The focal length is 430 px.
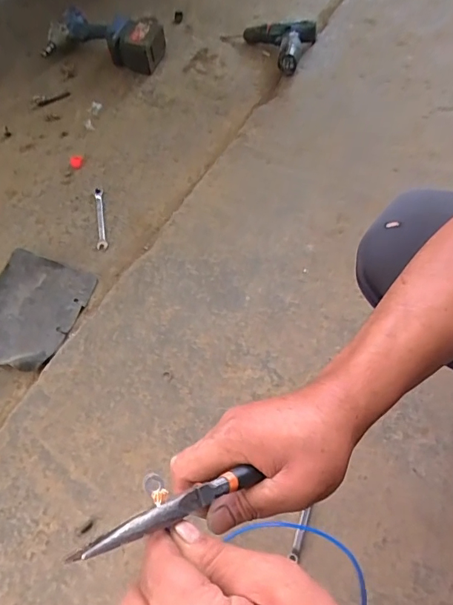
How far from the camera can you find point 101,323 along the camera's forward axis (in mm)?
744

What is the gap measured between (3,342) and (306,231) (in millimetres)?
575

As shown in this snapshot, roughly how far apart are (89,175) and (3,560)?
70.3 centimetres

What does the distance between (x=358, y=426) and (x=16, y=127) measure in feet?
3.396

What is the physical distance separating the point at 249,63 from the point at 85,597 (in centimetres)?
111.0

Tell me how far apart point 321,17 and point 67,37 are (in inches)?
30.39

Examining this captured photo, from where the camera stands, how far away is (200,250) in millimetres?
810

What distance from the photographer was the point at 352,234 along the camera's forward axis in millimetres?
802

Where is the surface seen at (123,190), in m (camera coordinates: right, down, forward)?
(-0.215, -0.234, 0.901)

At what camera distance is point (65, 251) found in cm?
84.5

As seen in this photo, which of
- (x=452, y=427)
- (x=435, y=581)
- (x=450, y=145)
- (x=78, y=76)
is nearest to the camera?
(x=435, y=581)

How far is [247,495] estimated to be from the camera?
0.280 metres

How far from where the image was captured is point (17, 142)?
0.984 metres

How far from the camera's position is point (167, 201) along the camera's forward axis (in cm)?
89.2

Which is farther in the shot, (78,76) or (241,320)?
(78,76)

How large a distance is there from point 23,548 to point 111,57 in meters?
1.027

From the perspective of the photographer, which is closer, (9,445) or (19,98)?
(9,445)

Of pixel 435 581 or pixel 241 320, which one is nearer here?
pixel 435 581

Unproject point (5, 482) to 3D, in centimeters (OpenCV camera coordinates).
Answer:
(-32.4, 26.3, 63.0)

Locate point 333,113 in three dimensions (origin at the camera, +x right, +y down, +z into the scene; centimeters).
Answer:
(23.2, -40.8, 93.2)

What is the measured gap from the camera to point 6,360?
0.729m

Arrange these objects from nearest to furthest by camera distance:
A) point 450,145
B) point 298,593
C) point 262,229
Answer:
1. point 298,593
2. point 262,229
3. point 450,145

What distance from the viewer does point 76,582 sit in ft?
1.849
